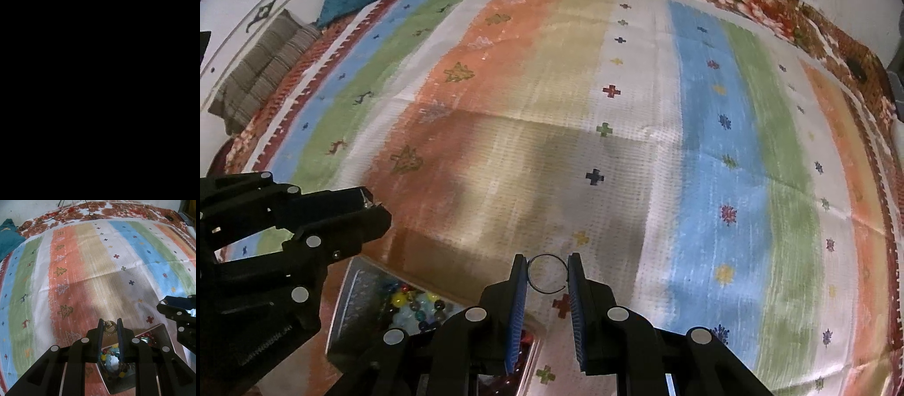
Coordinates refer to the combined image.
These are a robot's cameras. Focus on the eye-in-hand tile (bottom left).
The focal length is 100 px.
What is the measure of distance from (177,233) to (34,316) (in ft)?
3.339

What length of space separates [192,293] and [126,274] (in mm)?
271

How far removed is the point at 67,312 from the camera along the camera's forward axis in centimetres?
23.4

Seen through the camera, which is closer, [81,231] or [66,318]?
[66,318]

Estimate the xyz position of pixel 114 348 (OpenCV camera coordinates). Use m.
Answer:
(0.033, 0.108, 0.192)

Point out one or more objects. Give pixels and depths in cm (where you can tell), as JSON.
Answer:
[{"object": "bed", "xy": [124, 210]}, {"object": "striped cloth", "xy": [92, 264], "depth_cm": 30.3}, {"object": "metal tray", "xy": [165, 331], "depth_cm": 14.7}, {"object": "gold earring", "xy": [109, 328], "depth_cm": 12.2}]

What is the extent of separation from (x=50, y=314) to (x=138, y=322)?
0.219 meters

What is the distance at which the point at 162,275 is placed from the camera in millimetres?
277

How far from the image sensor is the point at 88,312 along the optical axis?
23.5cm

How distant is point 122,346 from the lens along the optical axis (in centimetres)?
7.4

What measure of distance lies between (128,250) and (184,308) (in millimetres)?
290

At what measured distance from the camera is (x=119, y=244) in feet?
1.125

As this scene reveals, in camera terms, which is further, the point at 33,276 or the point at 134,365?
the point at 33,276

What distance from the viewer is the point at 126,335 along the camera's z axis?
8.4 cm

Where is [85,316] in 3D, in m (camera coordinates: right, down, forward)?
(-0.031, 0.043, 0.230)

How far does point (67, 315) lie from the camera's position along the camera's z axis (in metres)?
0.230

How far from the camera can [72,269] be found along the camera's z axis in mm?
297

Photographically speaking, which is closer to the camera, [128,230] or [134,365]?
[134,365]
